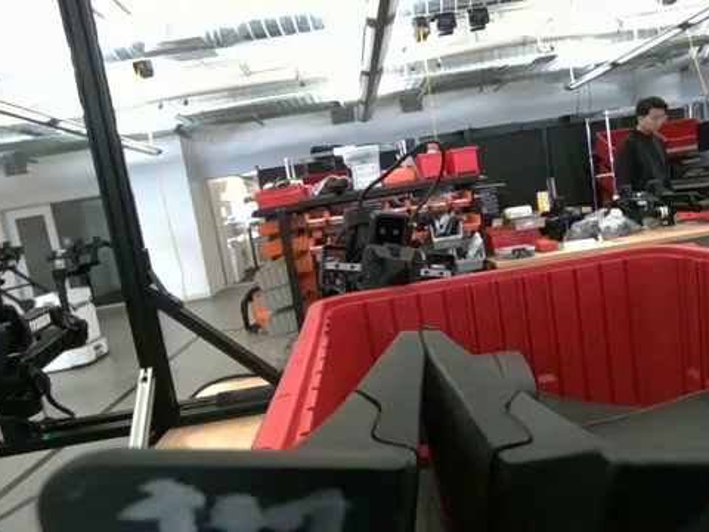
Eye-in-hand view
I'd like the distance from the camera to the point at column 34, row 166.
approximately 482 cm
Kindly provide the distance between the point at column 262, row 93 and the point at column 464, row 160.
approximately 323 cm
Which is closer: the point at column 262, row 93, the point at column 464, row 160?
the point at column 464, row 160
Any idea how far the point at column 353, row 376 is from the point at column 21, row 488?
approximately 280 cm
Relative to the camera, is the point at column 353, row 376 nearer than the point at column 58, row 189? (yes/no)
yes
